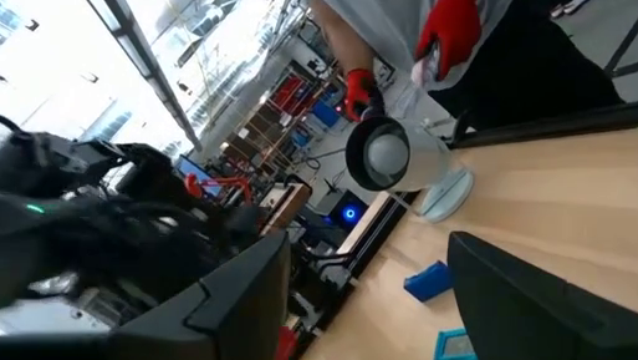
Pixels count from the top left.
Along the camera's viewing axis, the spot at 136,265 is 30.5 centimetres out.
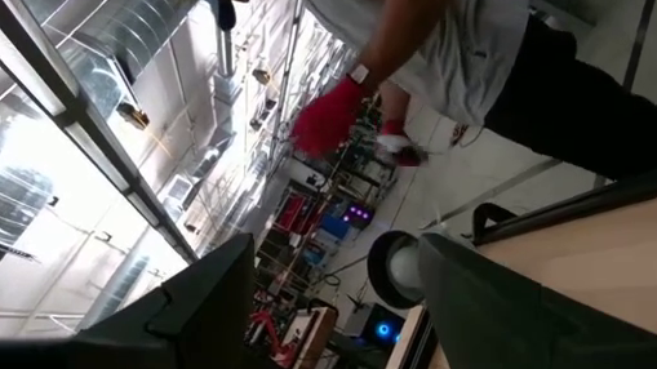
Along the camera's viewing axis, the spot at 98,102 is 270.2 centimetres out.
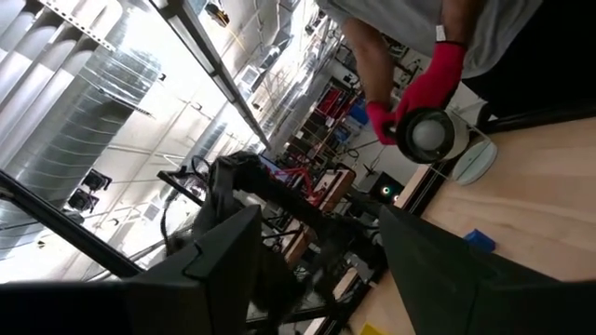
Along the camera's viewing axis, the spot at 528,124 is 52.8 centimetres out.
